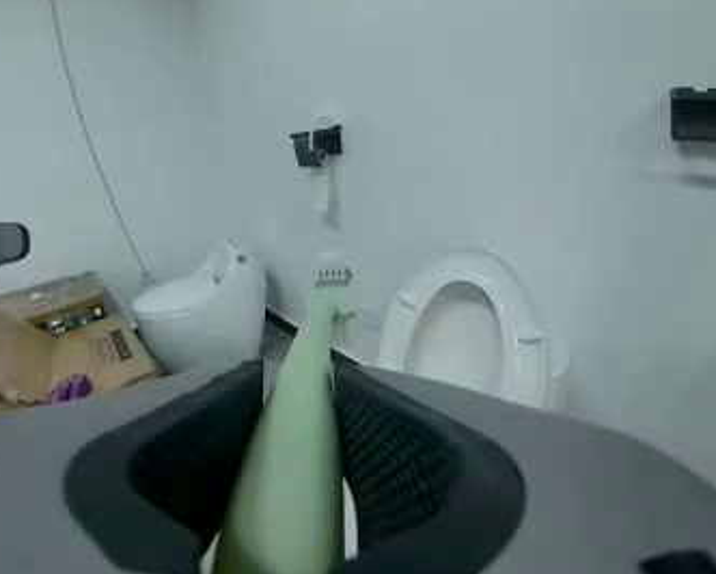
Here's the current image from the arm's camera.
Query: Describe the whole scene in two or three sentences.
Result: The view shows a bathroom-like area with pale walls, a white toilet with its seat raised on the right and another rounded white toilet on the left. An open cardboard box with some items in it sits at the far left, and black holders are mounted on the wall. In the foreground, a dark gripper is around a long pale green object that extends toward the wall.
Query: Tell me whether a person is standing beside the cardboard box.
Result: No, nobody is there.
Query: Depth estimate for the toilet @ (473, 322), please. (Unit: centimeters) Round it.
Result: 69 cm.
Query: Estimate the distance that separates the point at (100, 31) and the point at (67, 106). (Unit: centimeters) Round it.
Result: 50 cm.
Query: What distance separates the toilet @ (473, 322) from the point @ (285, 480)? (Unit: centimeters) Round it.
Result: 65 cm.
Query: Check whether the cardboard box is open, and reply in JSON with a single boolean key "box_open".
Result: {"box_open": true}
